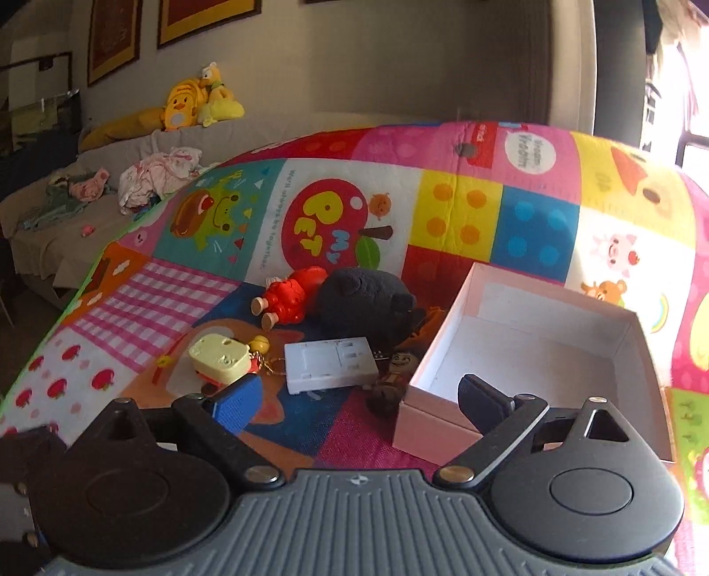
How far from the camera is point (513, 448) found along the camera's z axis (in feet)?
0.217

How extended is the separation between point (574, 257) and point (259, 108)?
130.9 cm

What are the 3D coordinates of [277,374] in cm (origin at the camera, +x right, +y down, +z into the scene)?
(-7.2, 6.8, 28.2)

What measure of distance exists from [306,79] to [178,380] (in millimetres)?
1232

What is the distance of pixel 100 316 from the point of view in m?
0.345

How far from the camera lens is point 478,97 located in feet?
3.076

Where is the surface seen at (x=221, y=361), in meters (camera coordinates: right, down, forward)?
(-0.115, 0.053, 0.257)

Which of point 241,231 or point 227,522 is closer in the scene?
point 227,522

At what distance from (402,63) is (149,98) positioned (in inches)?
52.49

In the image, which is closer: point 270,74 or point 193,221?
point 193,221

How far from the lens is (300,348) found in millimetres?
284

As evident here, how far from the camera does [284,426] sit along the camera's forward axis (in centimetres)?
23.6

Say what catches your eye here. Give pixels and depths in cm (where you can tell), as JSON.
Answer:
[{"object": "low beige sofa", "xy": [53, 231]}, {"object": "window", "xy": [683, 89]}, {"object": "patchwork play mat", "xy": [461, 212], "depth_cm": 36.0}, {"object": "grey-beige wall", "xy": [377, 58], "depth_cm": 97.0}]

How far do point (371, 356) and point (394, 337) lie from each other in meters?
0.027

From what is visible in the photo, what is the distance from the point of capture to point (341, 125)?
3.065ft

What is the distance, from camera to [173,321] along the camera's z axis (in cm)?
34.1

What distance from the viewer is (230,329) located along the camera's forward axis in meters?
0.335

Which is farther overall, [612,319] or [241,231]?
[241,231]
